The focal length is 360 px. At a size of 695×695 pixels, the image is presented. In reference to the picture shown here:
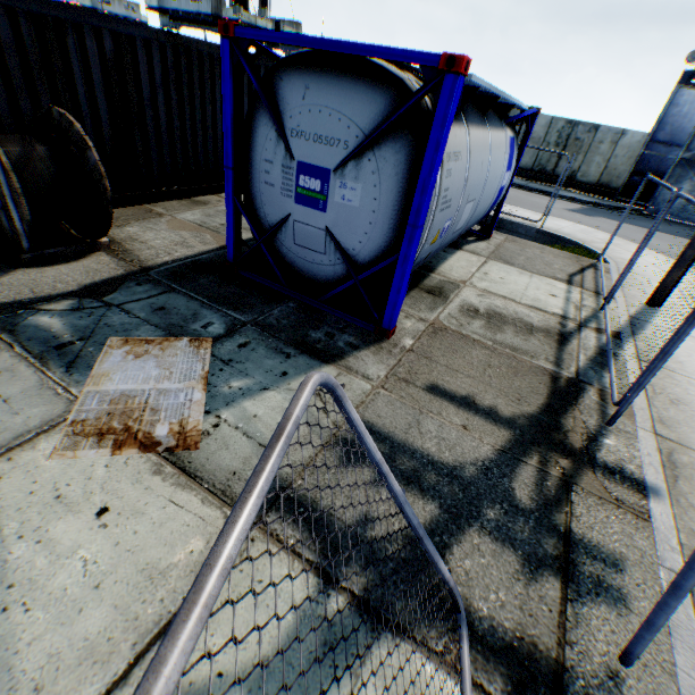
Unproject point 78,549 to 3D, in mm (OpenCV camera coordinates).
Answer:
(-1700, 1277, 2274)

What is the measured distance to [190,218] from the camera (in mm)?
7542

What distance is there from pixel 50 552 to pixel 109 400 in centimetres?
136

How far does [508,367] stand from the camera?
4834 millimetres

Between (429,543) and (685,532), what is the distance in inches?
105

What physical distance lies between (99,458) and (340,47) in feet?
14.5

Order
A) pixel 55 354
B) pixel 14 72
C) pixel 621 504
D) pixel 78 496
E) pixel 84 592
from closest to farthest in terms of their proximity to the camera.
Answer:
pixel 84 592, pixel 78 496, pixel 621 504, pixel 55 354, pixel 14 72

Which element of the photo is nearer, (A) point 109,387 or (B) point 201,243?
(A) point 109,387

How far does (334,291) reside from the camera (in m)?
5.08

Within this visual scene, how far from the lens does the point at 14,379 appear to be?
3306 millimetres

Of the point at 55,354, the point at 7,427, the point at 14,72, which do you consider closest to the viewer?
the point at 7,427

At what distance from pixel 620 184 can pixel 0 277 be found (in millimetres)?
27160

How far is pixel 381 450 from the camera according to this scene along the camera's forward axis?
10.9 ft

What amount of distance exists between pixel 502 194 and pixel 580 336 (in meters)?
4.74

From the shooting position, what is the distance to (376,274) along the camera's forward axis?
190 inches

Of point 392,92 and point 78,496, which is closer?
point 78,496

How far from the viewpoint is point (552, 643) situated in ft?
7.47

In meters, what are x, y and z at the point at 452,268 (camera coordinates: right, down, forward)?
(2.19, -1.64, 7.62)

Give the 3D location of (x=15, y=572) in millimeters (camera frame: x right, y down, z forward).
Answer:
(-1964, 1333, 2120)

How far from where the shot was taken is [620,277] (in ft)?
21.5

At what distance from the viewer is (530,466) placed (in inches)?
137

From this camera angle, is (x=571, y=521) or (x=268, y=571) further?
(x=571, y=521)

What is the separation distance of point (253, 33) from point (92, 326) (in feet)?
12.3
